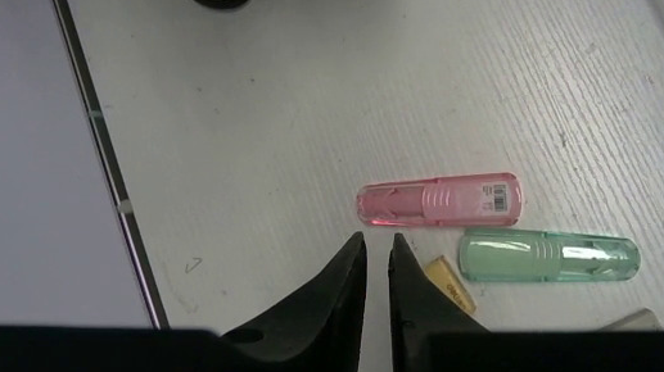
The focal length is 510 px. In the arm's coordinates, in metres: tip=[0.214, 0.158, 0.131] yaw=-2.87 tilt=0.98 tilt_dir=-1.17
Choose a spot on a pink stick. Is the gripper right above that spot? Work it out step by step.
Pink stick: at (439, 200)
Going straight down, the gripper lands at: (430, 240)
Gap right in the picture ≈ 0.007 m
Gap up in the picture ≈ 0.020 m
Picture right, in the arm's axes = (cos(yaw), sin(yaw)) = (cos(-2.87), sin(-2.87)) = (-0.963, -0.268)
Picture up, in the arm's axes = (-sin(yaw), cos(yaw)) = (0.268, -0.963)
Move = gap right × picture right + gap up × picture up = 0.007 × (-0.963, -0.268) + 0.020 × (0.268, -0.963) = (-0.001, -0.021) m
Goal = tip + move = (0.214, 0.158) + (-0.001, -0.021) = (0.213, 0.137) m
Length of the move = √((-0.001)² + (-0.021)²) = 0.021 m
Lined up (within 0.02 m)? 0.021 ≥ 0.02, so no
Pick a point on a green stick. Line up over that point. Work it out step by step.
Green stick: at (547, 257)
Going straight down, the gripper lands at: (430, 240)
Gap right in the picture ≈ 0.059 m
Gap up in the picture ≈ -0.007 m
Picture right, in the arm's axes = (cos(yaw), sin(yaw)) = (cos(-2.87), sin(-2.87)) = (-0.963, -0.268)
Picture up, in the arm's axes = (-sin(yaw), cos(yaw)) = (0.268, -0.963)
Move = gap right × picture right + gap up × picture up = 0.059 × (-0.963, -0.268) + (-0.007) × (0.268, -0.963) = (-0.059, -0.009) m
Goal = tip + move = (0.214, 0.158) + (-0.059, -0.009) = (0.155, 0.149) m
Length of the move = √((-0.059)² + (-0.009)²) = 0.060 m
Lined up before the move (within 0.02 m)? 0.060 ≥ 0.02, so no
